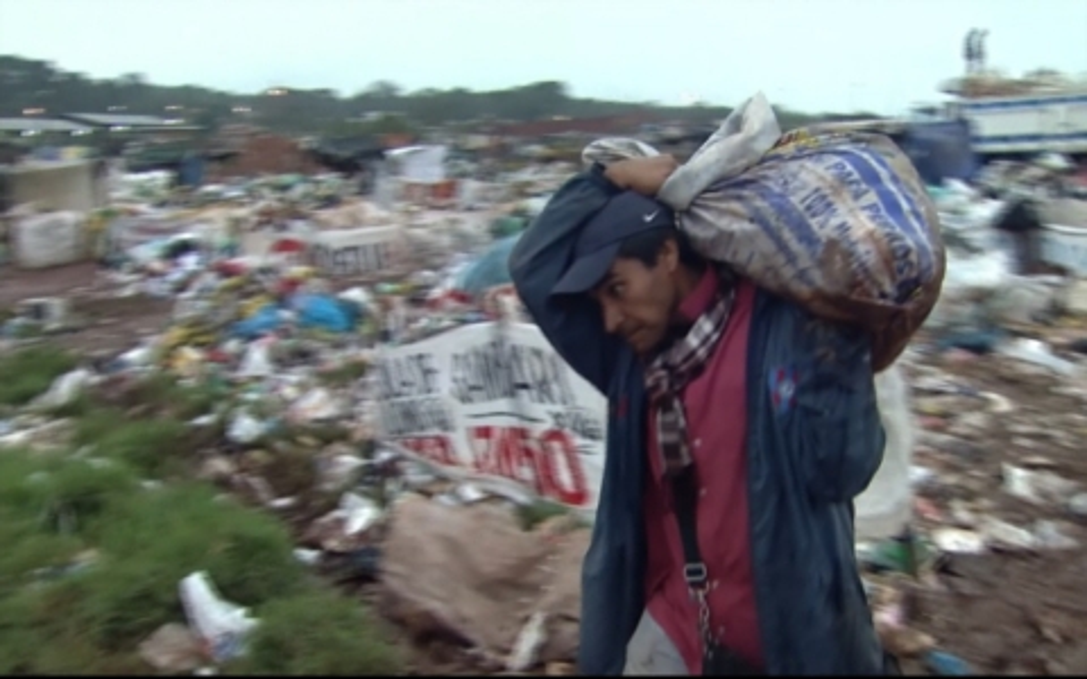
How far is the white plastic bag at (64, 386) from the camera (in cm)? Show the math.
Endpoints: (33, 408), (86, 368)
True span ≈ 39.1 cm
Apparent span = √((86 − 33)² + (408 − 368)²) = 66 px
Focal length ≈ 1200 px
Depth = focal length × true span / apparent span = 1200 × 39.1 / 66 = 710.9 cm
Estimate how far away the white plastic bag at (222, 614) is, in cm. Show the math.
Endpoints: (191, 573), (245, 654)
True span ≈ 27.2 cm
Apparent span = √((245 − 191)² + (654 − 573)²) = 97 px
Depth = focal length × true span / apparent span = 1200 × 27.2 / 97 = 336.5 cm
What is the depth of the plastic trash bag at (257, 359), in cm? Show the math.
Endpoints: (260, 338), (260, 376)
True span ≈ 22.8 cm
Apparent span = 376 − 338 = 38 px
Depth = focal length × true span / apparent span = 1200 × 22.8 / 38 = 720.0 cm
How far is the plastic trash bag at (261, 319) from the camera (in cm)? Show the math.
Endpoints: (235, 335), (279, 309)
True span ≈ 33.9 cm
Apparent span = √((279 − 235)² + (335 − 309)²) = 51 px
Depth = focal length × true span / apparent span = 1200 × 33.9 / 51 = 797.6 cm
